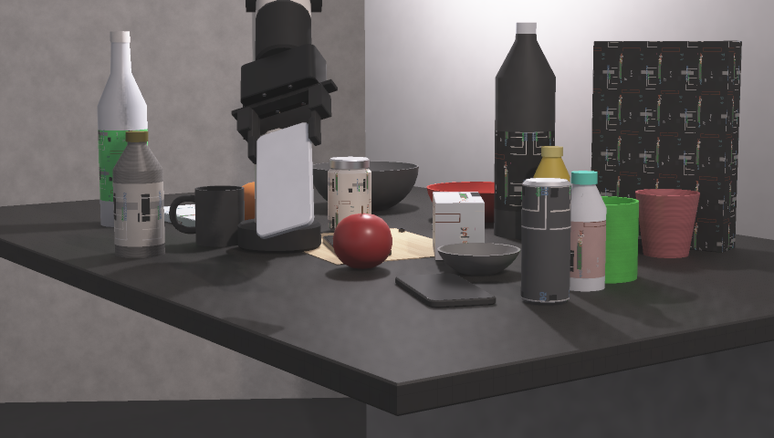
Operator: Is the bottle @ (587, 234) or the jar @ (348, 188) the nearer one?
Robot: The bottle.
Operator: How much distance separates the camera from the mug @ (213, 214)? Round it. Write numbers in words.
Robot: One hundred eighty-two centimetres.
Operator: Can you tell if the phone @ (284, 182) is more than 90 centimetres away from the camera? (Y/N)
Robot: Y.
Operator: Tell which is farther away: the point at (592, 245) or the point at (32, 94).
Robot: The point at (32, 94).
